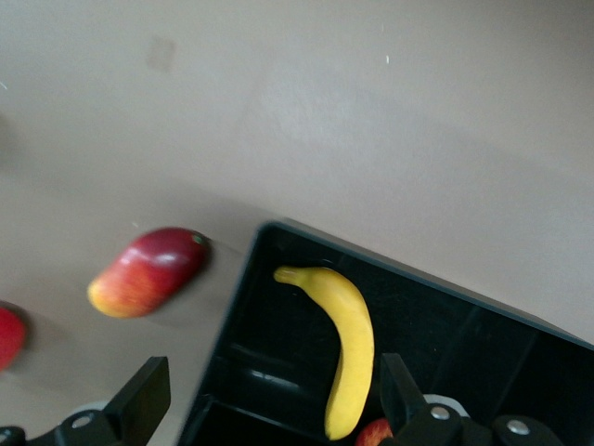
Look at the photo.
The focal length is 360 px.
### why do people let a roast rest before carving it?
so it stays juicy

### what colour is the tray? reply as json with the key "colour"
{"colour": "black"}

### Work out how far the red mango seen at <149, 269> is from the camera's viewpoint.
31.9cm

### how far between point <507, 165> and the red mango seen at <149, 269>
35.8cm

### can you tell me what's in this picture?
a banana and part of a reddish fruit sit in a tray, with a mango and another red fruit on the pale surface beside it and gripper parts along the bottom edge.

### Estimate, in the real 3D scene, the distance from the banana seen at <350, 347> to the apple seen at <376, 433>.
10.0cm

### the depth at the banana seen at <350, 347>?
34.7cm

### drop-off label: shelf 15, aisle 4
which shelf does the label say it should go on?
it should go on shelf 15.

